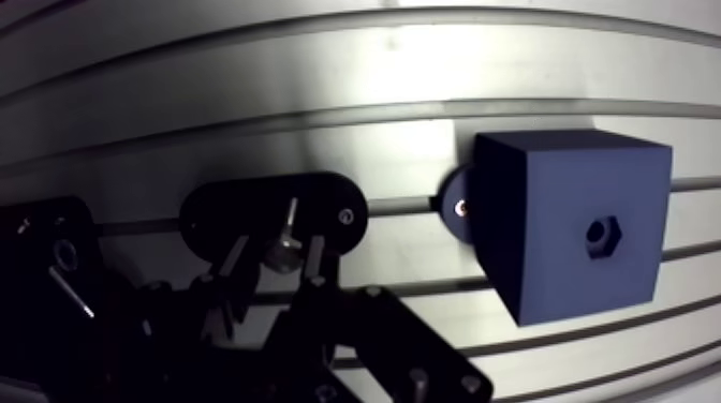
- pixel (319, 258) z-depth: 6.2 in
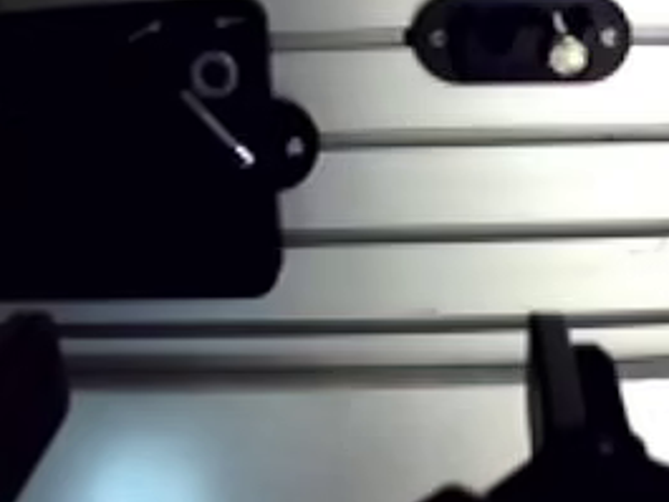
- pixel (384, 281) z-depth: 19.6 in
